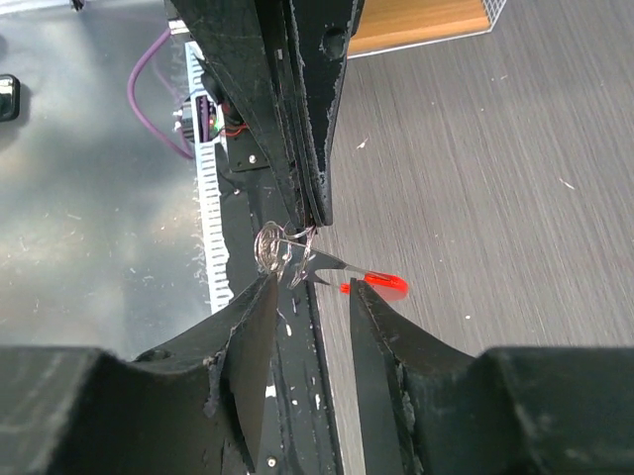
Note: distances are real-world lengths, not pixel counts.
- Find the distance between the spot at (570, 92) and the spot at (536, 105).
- Approximately 2.3 inches.
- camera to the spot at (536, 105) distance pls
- Approximately 22.5 inches.
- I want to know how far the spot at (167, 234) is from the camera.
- Approximately 21.1 inches.
